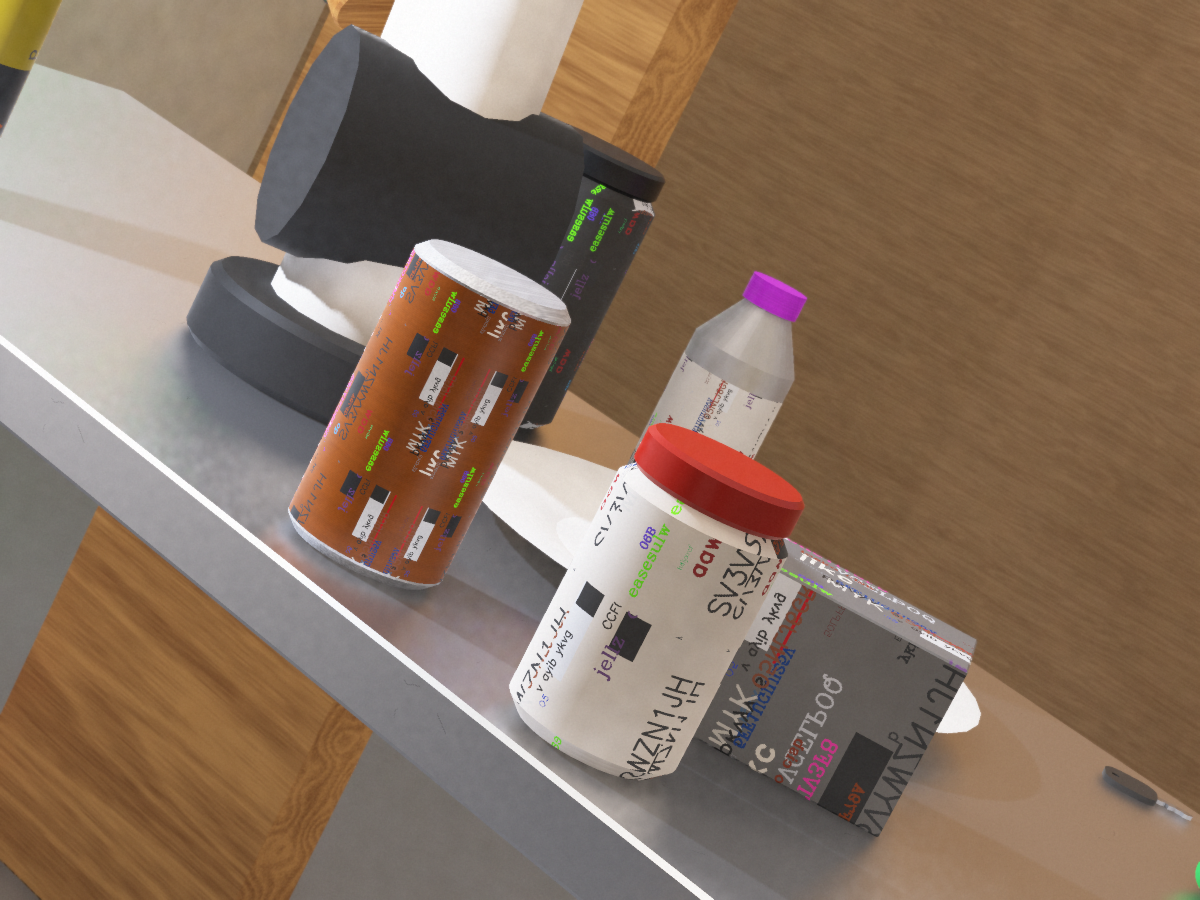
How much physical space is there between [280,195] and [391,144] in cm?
7.0

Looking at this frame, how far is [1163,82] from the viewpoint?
176.94 inches

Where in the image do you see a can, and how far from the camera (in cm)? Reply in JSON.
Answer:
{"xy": [428, 415], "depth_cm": 102.8}

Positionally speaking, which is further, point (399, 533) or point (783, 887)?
point (399, 533)

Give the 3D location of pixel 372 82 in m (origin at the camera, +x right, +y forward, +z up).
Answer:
(-0.101, 1.225, 0.163)

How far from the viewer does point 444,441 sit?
3.384 ft

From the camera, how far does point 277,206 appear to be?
126.1 centimetres

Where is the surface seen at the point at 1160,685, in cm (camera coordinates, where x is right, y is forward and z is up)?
(90.0, 443.2, -37.8)

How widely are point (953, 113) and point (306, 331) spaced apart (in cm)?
355.6

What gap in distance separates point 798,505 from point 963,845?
207 mm

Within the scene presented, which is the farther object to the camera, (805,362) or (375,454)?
(805,362)

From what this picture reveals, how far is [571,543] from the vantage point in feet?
4.04

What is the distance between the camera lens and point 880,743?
103.8cm

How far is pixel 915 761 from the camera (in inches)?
40.81

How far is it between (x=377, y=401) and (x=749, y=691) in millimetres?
178

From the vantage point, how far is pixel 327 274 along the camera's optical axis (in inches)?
49.50

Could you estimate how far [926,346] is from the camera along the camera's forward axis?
15.327 ft

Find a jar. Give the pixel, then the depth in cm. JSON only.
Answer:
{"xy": [656, 604], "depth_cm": 94.1}

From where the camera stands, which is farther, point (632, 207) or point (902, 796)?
point (632, 207)
